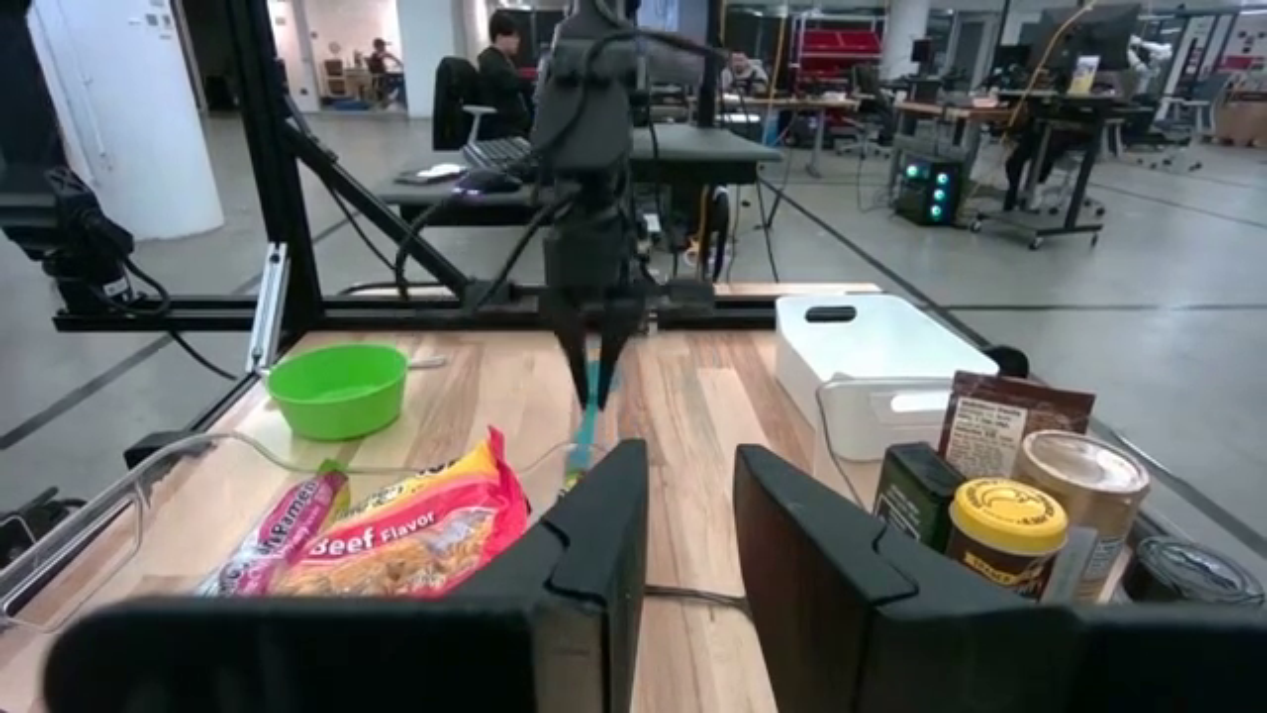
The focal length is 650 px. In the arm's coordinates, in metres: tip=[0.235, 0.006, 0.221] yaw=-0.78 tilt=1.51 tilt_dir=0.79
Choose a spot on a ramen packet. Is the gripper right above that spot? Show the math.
Ramen packet: at (410, 541)
Going straight down, the gripper lands: below the picture
Error right in the picture ≈ -0.103 m
Error up in the picture ≈ 0.122 m
Picture right, in the arm's axes = (cos(yaw), sin(yaw)) = (cos(-0.78), sin(-0.78)) = (0.711, -0.703)
Picture up, in the arm's axes = (-sin(yaw), cos(yaw)) = (0.703, 0.711)
Move = error right * picture right + error up * picture up = -0.103 * (0.711, -0.703) + 0.122 * (0.703, 0.711) = (0.013, 0.159) m
Target = tip + move = (0.235, 0.006) + (0.013, 0.159) = (0.248, 0.165) m
Distance to move = sqrt(0.013^2 + 0.159^2) = 0.160 m
Lined up (within 0.02 m)? 0.160 >= 0.02, so no
